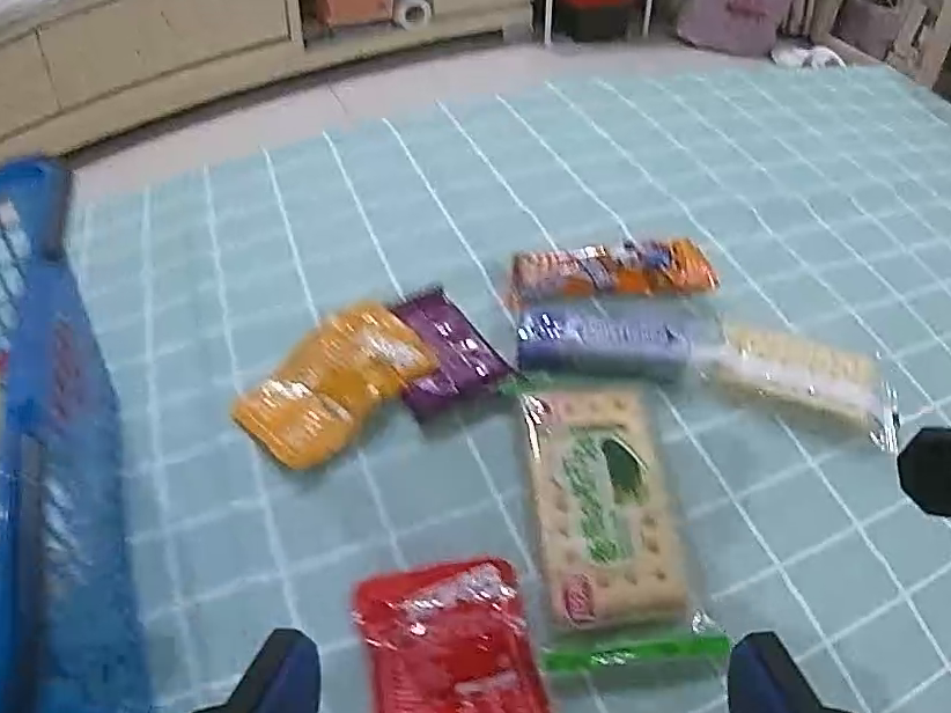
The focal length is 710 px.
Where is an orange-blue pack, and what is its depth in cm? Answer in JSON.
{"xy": [611, 267], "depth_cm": 34.4}
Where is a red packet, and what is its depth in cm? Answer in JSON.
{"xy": [457, 675], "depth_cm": 23.3}
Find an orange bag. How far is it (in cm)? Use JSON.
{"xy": [329, 380], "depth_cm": 30.9}
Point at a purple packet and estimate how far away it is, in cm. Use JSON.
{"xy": [457, 352], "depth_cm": 31.8}
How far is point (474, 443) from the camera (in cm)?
29.6
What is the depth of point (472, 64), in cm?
146.1
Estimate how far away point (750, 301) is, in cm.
35.7
